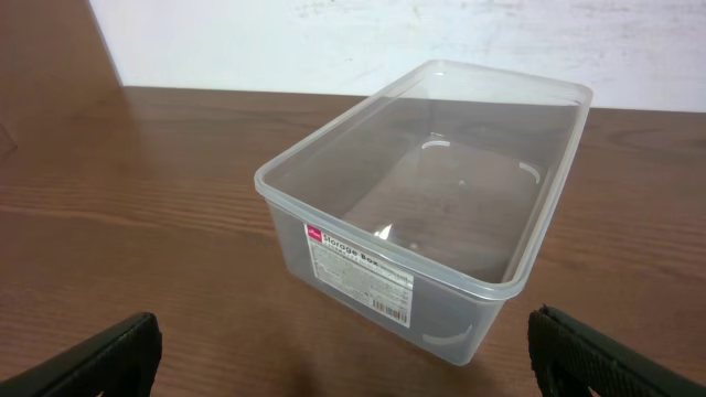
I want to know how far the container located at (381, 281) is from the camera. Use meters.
Looks like 0.220 meters.
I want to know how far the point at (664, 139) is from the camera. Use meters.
Looks like 0.481 meters.
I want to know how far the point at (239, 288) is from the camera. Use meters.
Looks like 0.300 meters.
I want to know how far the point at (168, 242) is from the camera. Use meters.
Looks like 0.345 meters.
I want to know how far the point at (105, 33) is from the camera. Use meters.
Looks like 0.611 meters.
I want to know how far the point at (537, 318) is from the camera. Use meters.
Looks like 0.091 meters.
